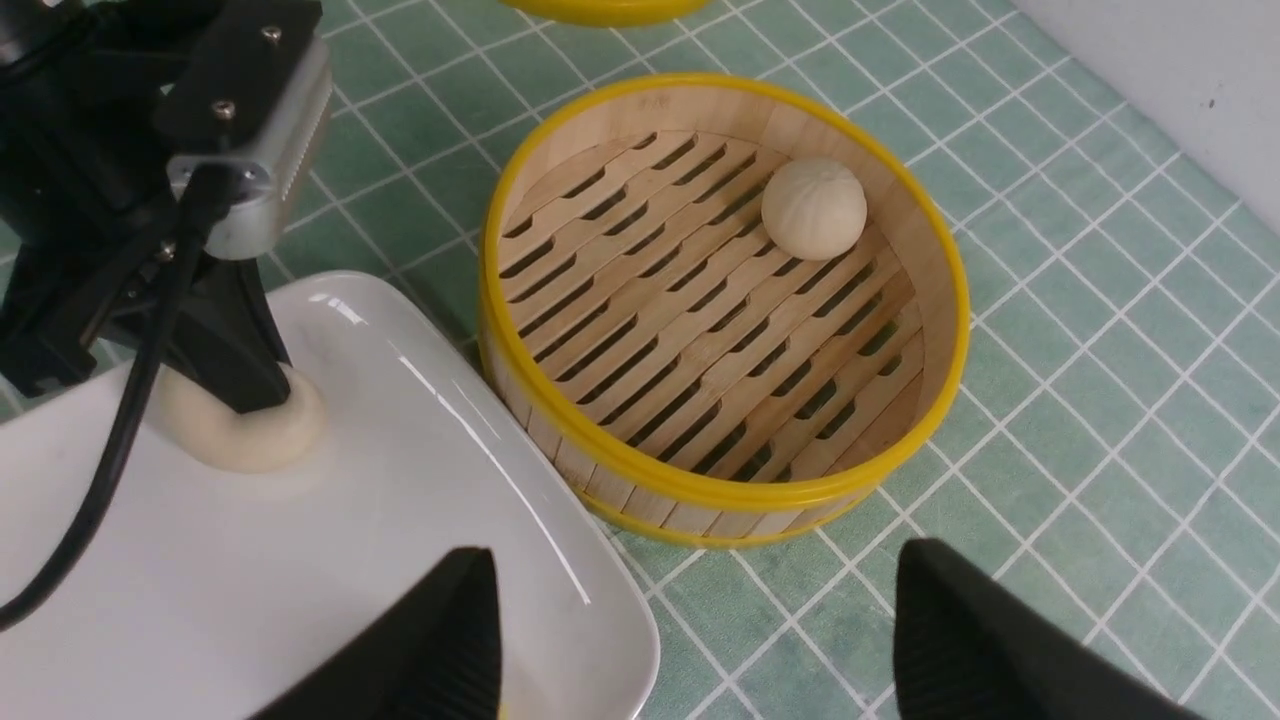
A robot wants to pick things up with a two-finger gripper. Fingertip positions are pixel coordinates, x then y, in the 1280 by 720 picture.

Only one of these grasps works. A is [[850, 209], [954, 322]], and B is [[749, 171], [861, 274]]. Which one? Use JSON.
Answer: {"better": "B", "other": "finger_hits_object"}

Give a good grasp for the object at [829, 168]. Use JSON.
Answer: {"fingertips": [[743, 187], [869, 259]]}

